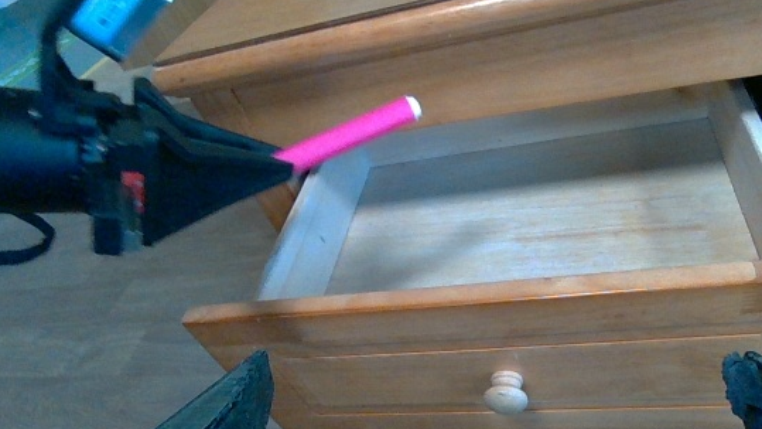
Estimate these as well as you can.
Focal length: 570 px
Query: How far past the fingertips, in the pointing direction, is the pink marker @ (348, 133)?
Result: about 224 millimetres
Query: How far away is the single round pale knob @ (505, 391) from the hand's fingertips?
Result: about 233 millimetres
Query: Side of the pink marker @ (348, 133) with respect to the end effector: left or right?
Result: left
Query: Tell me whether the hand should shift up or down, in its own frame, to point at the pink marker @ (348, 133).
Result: down
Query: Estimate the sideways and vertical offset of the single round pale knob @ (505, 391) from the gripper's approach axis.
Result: 25 millimetres to the right, 167 millimetres down
